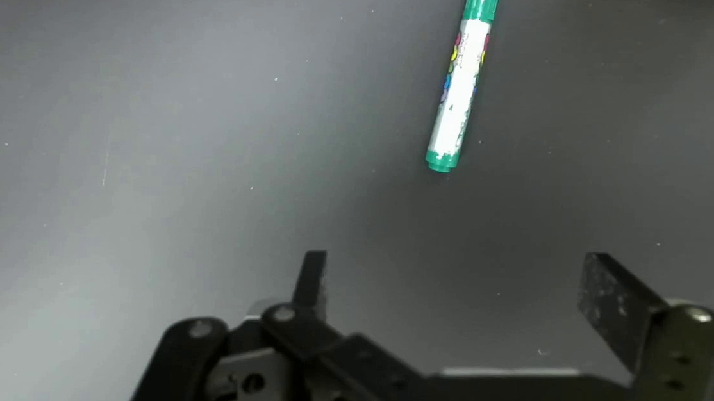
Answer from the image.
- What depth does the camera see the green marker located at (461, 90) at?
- Around 10.6in.
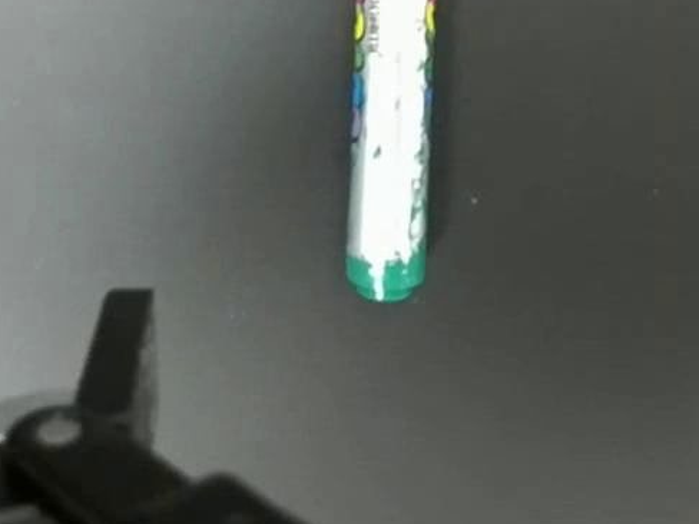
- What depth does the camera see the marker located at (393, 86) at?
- Around 9.5in.
